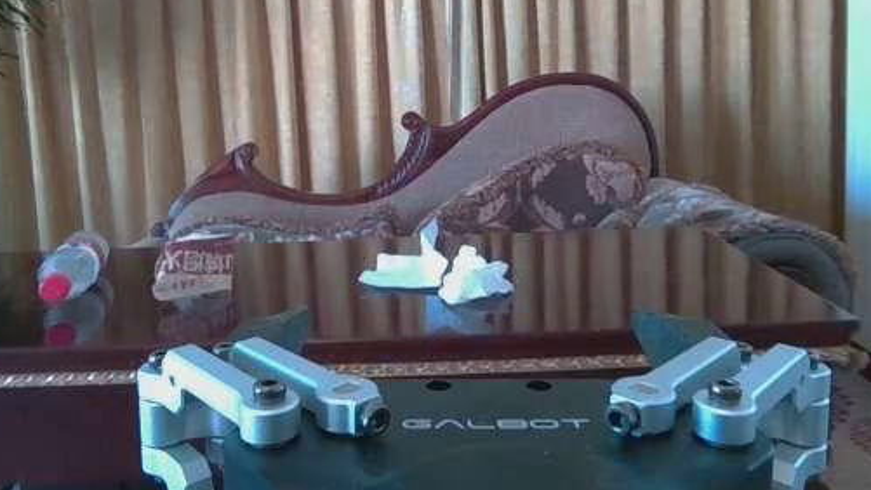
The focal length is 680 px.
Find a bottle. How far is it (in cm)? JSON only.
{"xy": [66, 273], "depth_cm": 80.1}
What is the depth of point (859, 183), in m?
2.315
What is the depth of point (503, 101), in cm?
226.7
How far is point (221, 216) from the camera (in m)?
2.146
